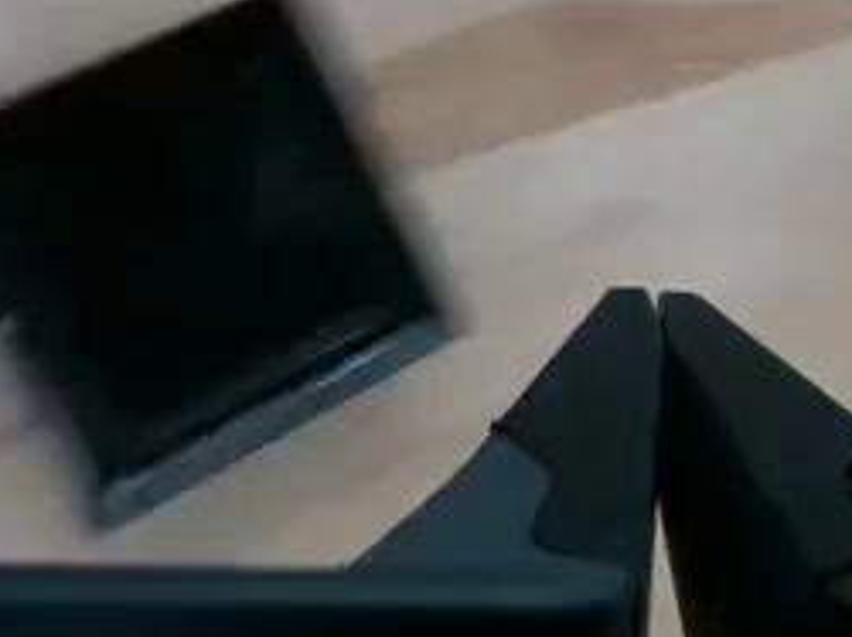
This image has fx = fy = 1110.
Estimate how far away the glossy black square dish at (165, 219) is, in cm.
17.5
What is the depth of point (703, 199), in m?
0.215
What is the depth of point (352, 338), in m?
0.181
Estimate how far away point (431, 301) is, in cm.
18.5
